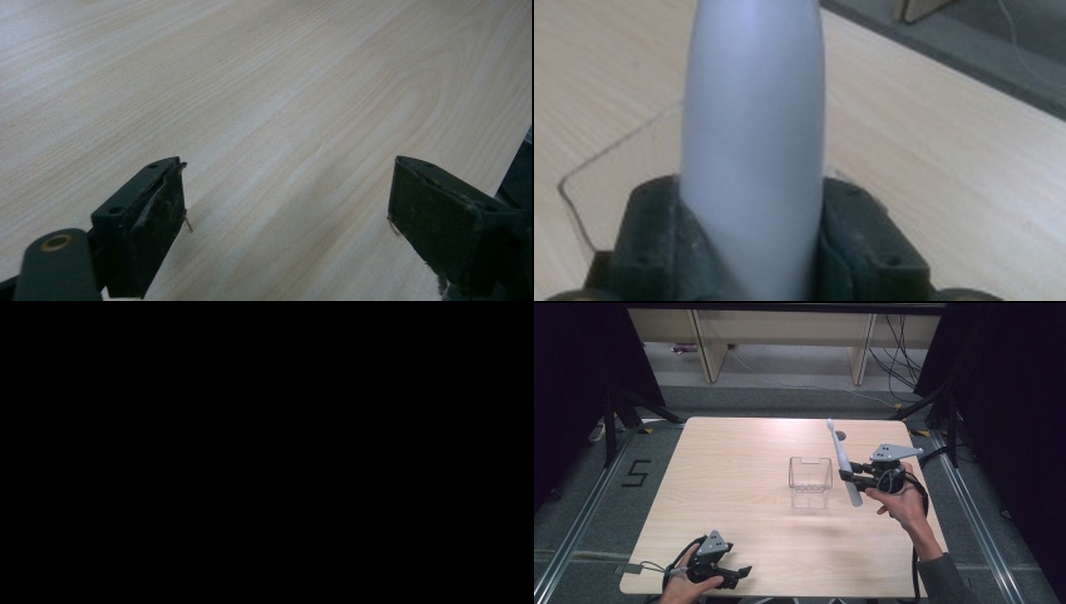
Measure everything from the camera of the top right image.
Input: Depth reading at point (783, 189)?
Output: 3.4 inches
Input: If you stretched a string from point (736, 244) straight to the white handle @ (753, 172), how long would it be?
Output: 0.5 inches
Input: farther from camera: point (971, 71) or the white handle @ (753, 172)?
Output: point (971, 71)
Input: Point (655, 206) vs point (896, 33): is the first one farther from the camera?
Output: no
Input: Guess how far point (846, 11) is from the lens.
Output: 82.4 inches
